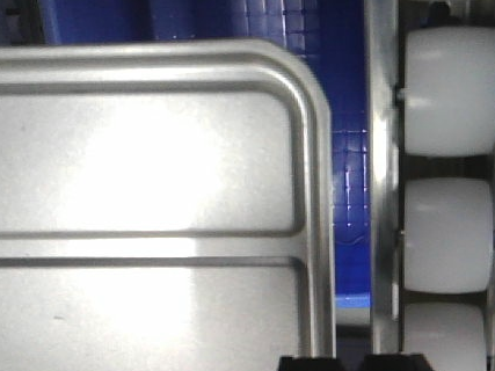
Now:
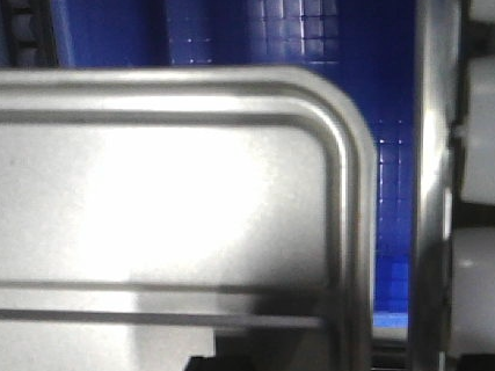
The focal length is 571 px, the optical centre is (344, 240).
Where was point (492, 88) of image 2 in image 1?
[425, 55]
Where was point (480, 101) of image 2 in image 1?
[416, 67]
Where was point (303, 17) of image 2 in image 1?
[284, 12]
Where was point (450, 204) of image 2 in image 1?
[397, 156]
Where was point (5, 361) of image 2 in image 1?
[18, 303]
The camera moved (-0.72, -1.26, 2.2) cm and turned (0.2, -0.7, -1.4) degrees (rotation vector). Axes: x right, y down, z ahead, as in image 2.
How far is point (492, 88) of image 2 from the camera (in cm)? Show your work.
Match in image 1: (425, 55)
Lens distortion: small
Without the rotation = (425, 55) rotated by (-0.2, 0.7, 1.4) degrees = (437, 59)
Disparity in x = 437 - 492 = -55 px
Pixels from centre = 437 - 344 = 93 px
Depth = (focal length · move right - pixels from centre · move ahead) / disparity = (571 · (-0.72) - 93 · 2.2) / (-55) = (-411.12 - 204.6) / (-55) = -615.72 / (-55) = 11.2 cm
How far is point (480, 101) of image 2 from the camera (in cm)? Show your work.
Match in image 1: (416, 67)
Lens distortion: small
Without the rotation = (416, 67) rotated by (-0.2, 0.7, 1.4) degrees = (427, 71)
Disparity in x = 427 - 480 = -53 px
Pixels from centre = 427 - 344 = 83 px
Depth = (focal length · move right - pixels from centre · move ahead) / disparity = (571 · (-0.72) - 83 · 2.2) / (-53) = (-411.12 - 182.6) / (-53) = -593.72 / (-53) = 11.2 cm
